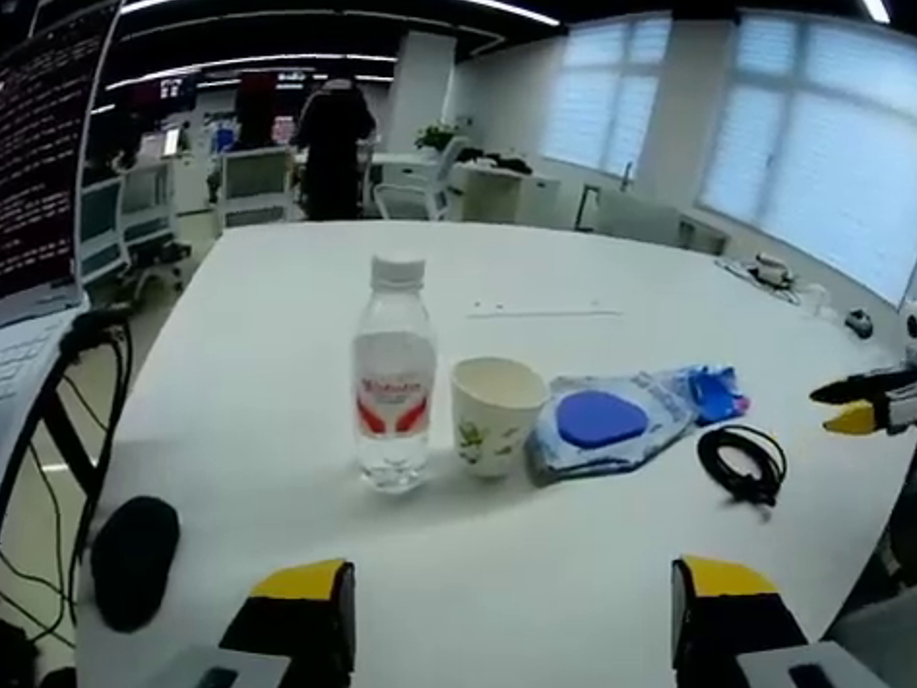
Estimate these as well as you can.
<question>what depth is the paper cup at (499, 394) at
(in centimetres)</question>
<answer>30.8</answer>
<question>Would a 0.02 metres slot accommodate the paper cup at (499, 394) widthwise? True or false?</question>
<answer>false</answer>
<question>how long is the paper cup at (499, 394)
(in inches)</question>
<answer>3.6</answer>
